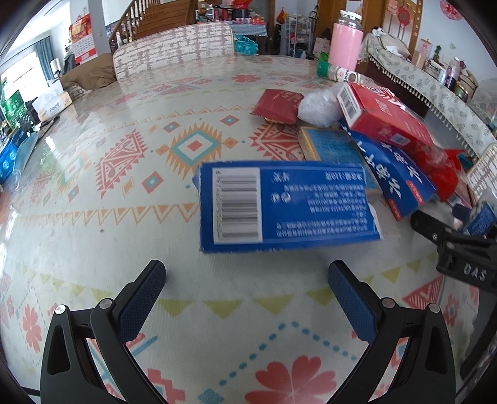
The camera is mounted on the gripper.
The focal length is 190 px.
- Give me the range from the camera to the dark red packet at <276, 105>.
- 6.9 inches
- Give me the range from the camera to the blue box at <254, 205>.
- 3.7 inches
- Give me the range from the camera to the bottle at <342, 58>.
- 11.4 inches
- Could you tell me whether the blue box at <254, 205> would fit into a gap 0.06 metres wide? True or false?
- true
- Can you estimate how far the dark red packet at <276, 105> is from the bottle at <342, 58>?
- 12.4 inches
